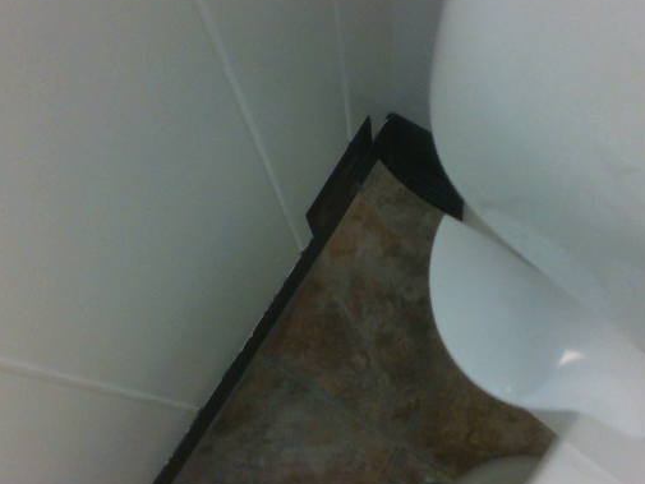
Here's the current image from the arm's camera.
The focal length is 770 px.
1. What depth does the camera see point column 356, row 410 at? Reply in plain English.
Roughly 89.1 cm.
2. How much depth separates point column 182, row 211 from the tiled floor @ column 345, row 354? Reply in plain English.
Around 42.4 cm deeper.
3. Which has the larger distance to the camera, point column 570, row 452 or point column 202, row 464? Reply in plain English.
Probably point column 202, row 464.
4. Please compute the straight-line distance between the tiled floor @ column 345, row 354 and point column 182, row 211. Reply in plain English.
Best guess: 46.4 cm.
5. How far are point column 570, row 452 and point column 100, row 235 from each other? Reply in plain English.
About 30.4 cm, straight-line.
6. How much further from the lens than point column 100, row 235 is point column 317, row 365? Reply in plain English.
That's about 50.0 cm.
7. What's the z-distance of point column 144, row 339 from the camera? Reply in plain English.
It's 54.1 cm away.
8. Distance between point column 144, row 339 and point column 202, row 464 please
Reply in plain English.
~38.6 cm
